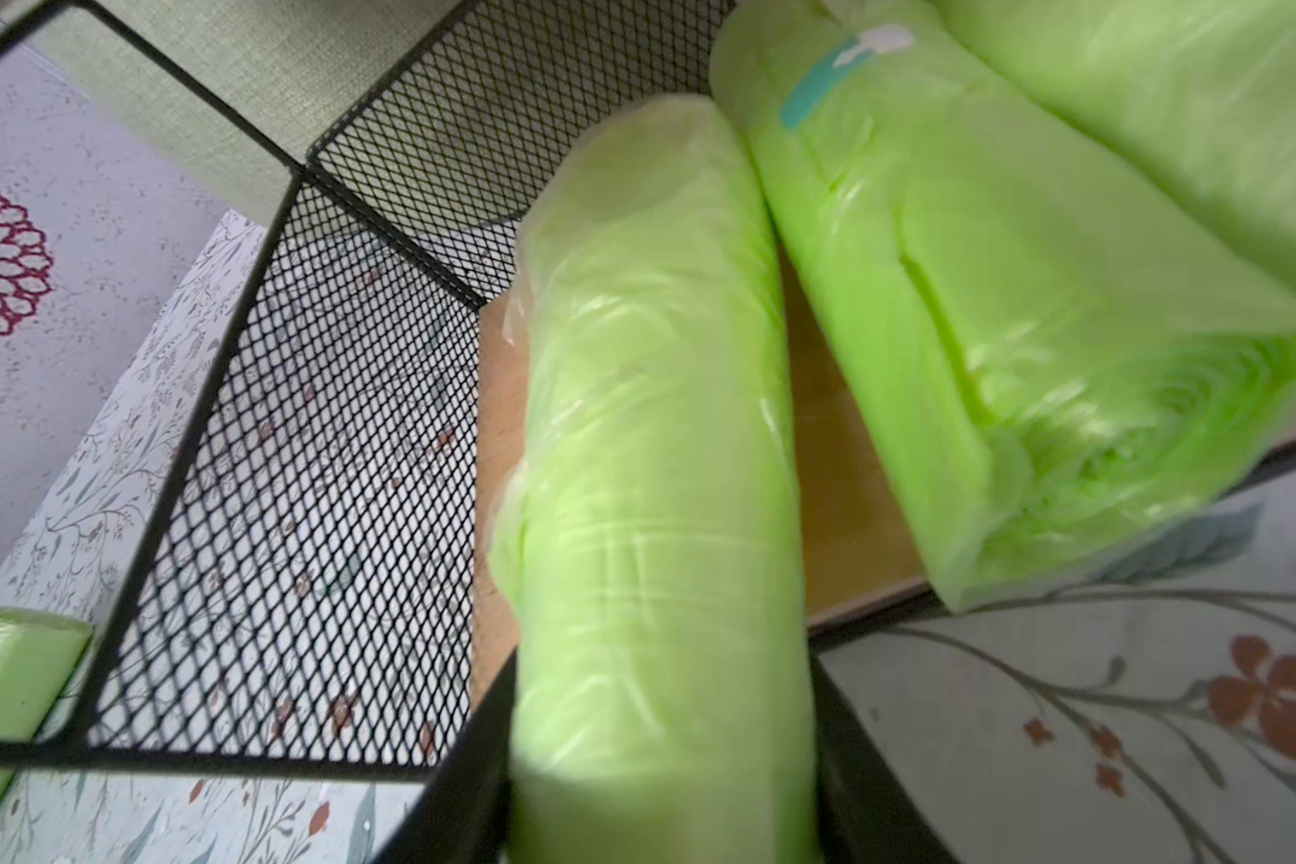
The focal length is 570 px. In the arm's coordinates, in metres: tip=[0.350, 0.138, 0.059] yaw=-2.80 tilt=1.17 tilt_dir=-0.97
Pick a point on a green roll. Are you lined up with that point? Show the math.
Green roll: at (20, 675)
Going straight down, the gripper lands at: (663, 680)
Gap right in the image ≈ -0.419 m
Gap up in the image ≈ 0.036 m
Image right, in the arm's axes = (cos(yaw), sin(yaw)) = (cos(-2.80), sin(-2.80)) = (-0.942, -0.335)
Image up, in the arm's axes = (-sin(yaw), cos(yaw)) = (0.335, -0.942)
Move = gap right × image right + gap up × image up = -0.419 × (-0.942, -0.335) + 0.036 × (0.335, -0.942) = (0.407, 0.106) m
Target = tip + move = (0.350, 0.138) + (0.407, 0.106) = (0.757, 0.244) m
Distance to move = √(0.407² + 0.106²) = 0.421 m
Lined up (within 0.02 m)? 0.421 ≥ 0.02, so no
